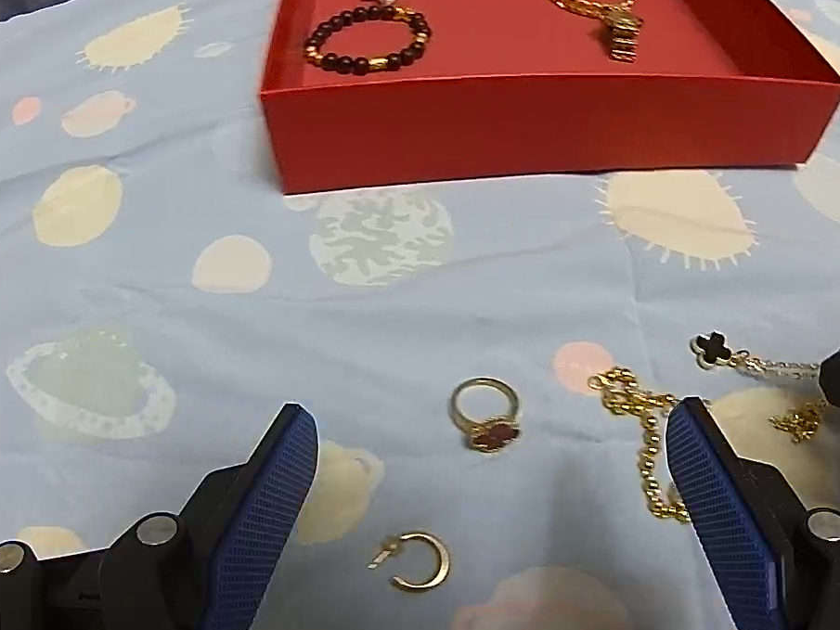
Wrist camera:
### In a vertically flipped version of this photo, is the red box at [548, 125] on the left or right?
right

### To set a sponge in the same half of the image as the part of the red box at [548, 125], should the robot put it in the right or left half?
right

